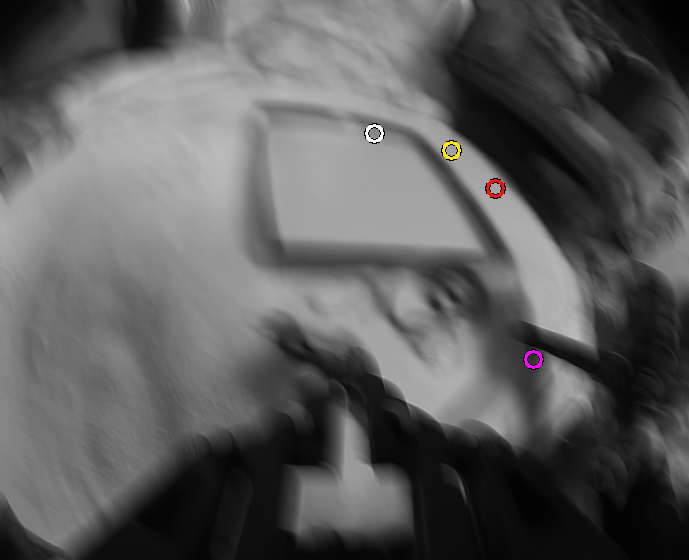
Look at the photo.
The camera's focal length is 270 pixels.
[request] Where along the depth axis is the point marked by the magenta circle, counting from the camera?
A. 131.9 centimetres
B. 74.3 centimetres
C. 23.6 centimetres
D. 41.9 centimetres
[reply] C
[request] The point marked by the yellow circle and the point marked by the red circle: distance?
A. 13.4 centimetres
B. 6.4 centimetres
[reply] A
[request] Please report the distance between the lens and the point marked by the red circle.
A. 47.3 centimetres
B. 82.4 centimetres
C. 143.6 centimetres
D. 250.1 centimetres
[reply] A
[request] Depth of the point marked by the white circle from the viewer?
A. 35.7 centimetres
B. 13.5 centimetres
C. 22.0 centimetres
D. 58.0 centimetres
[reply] A
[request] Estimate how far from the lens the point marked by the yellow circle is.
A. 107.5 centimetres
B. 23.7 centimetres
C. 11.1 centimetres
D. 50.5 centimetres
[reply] D
